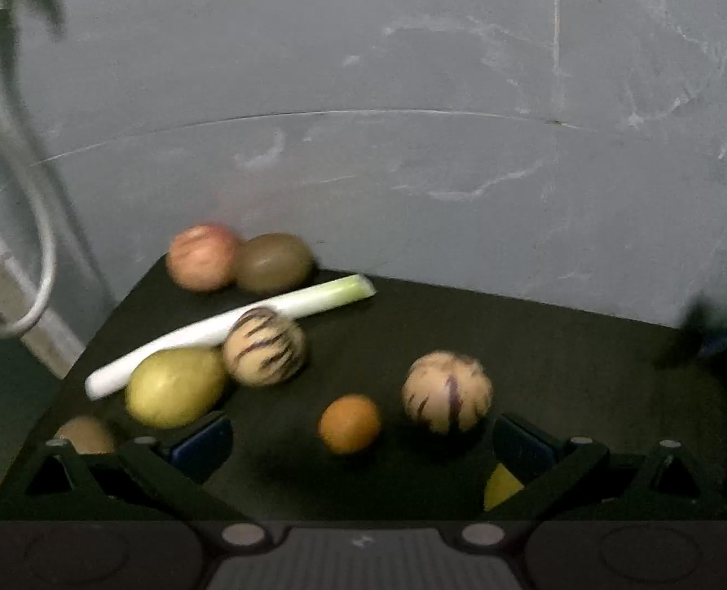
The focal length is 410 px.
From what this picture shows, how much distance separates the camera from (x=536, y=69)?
0.181 metres

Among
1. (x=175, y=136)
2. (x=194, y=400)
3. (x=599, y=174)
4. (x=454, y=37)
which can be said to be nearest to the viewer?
(x=454, y=37)

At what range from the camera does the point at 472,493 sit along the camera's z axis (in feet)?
0.665

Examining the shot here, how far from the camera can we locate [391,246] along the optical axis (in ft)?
1.024

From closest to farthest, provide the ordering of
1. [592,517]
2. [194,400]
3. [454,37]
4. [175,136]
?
[592,517] → [454,37] → [194,400] → [175,136]

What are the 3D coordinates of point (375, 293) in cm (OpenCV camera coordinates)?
(0.9, -0.1, 32.1)

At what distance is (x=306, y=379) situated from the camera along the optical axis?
0.274 metres

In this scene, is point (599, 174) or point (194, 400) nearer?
point (599, 174)

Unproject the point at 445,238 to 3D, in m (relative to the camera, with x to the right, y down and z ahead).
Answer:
(0.058, -0.041, 0.288)

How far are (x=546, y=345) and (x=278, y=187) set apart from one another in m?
0.230

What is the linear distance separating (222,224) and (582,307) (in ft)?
1.044

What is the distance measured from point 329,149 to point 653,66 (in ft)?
0.694

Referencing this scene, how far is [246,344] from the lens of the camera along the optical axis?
0.783 feet

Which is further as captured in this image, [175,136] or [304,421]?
[175,136]

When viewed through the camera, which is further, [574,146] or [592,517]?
[574,146]

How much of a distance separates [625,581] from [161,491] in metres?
0.085

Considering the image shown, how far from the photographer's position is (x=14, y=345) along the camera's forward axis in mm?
705

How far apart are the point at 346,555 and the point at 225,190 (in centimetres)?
32.3

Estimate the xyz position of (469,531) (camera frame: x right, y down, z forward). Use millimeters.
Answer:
(18, 40, 60)

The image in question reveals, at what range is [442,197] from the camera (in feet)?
0.870

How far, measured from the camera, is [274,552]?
2.07 inches

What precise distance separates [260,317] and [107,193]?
295mm

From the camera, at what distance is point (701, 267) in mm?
215
